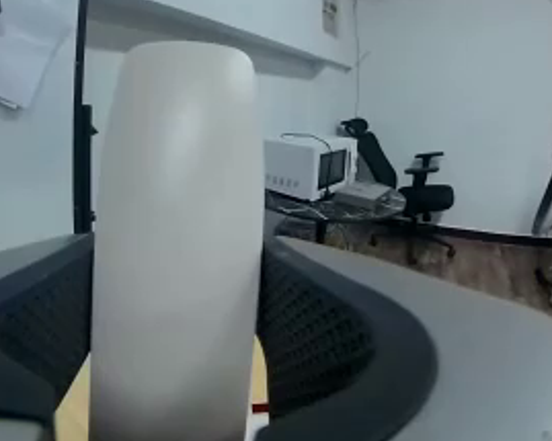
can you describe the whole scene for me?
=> a tall, smooth white object fills much of the view, with dark textured gripper fingers on either side. behind it there's a dark table holding a white boxy device and some cables, plus a black office chair. the walls are pale and part of the floor looks like wood.
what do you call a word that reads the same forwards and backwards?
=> a palindrome
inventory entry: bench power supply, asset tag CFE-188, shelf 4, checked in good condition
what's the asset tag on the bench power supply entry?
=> the asset tag is CFE-188.
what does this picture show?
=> a smooth white rounded object stands up close between dark gripper fingers, with an office-like room behind it.
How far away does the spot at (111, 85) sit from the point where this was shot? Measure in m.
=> 0.846 meters
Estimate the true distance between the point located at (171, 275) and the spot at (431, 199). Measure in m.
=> 2.748 meters
